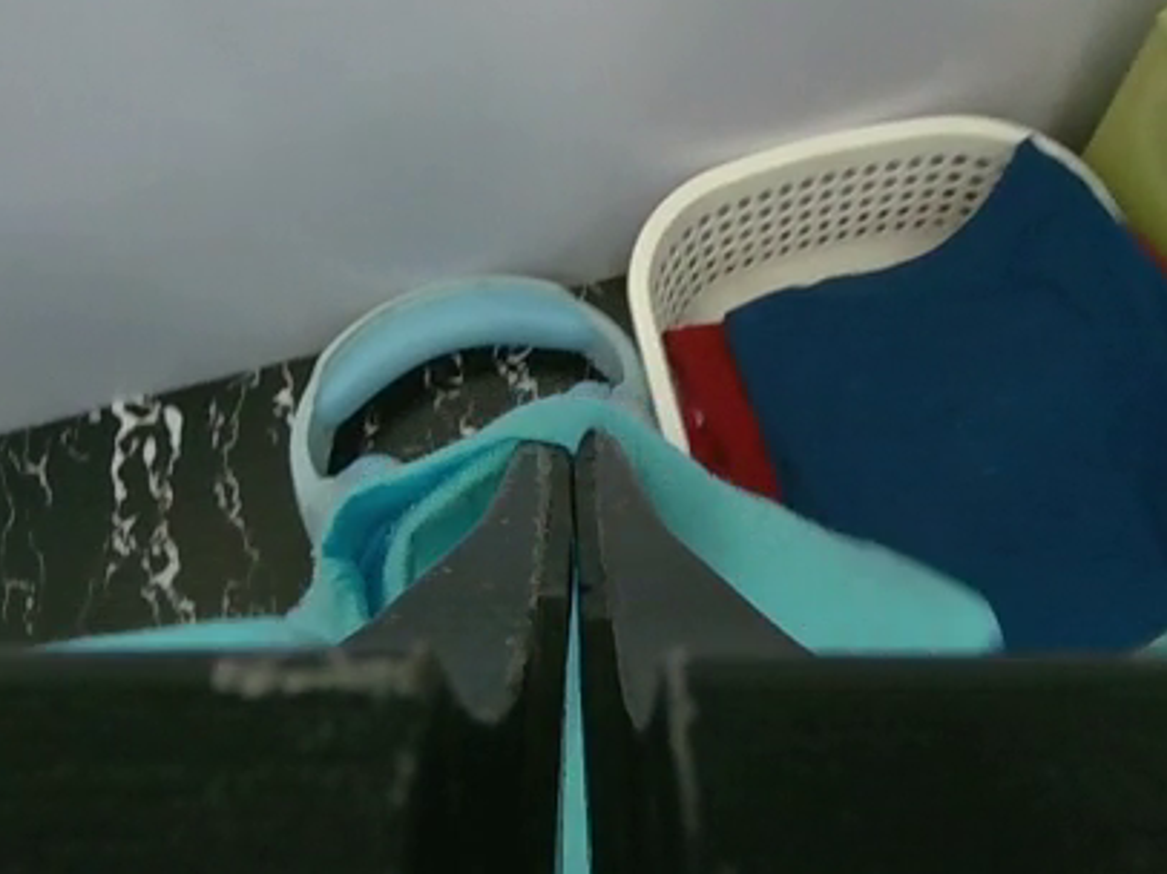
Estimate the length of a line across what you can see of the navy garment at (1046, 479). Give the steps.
True size: about 20.2 cm
Endpoints: (883, 271), (1165, 631)
Apparent size = sqrt((1165 - 883)^2 + (631 - 271)^2) = 457 px
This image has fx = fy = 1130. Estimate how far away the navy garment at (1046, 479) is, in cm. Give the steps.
Distance = focal length * true size / apparent size = 1130 * 20.2 / 457 = 49.9 cm
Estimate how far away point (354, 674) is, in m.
0.034
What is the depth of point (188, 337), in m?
0.596
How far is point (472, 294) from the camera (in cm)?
60.4
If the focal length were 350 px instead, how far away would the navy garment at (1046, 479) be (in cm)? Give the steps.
Distance = focal length * true size / apparent size = 350 * 20.2 / 457 = 15.5 cm
